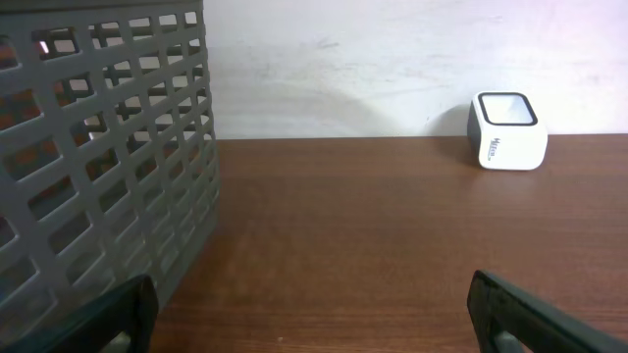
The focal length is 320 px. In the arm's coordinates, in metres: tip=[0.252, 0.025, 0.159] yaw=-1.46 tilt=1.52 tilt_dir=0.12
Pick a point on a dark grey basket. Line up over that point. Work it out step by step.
Dark grey basket: pixel (110, 181)
Going straight down, the gripper lands: below the image
Error right in the image ≈ -0.121 m
Error up in the image ≈ 0.092 m
Image right, in the arm's axes = (cos(yaw), sin(yaw)) = (cos(-1.46), sin(-1.46)) = (0.111, -0.994)
Image up, in the arm's axes = (-sin(yaw), cos(yaw)) = (0.994, 0.111)
Move = error right · image right + error up · image up = -0.121 · (0.111, -0.994) + 0.092 · (0.994, 0.111) = (0.078, 0.130) m
Target = tip + move = (0.252, 0.025) + (0.078, 0.130) = (0.330, 0.155) m
Distance to move = √(0.078² + 0.130²) = 0.152 m
Already lined up (within 0.02 m)? 0.152 ≥ 0.02, so no
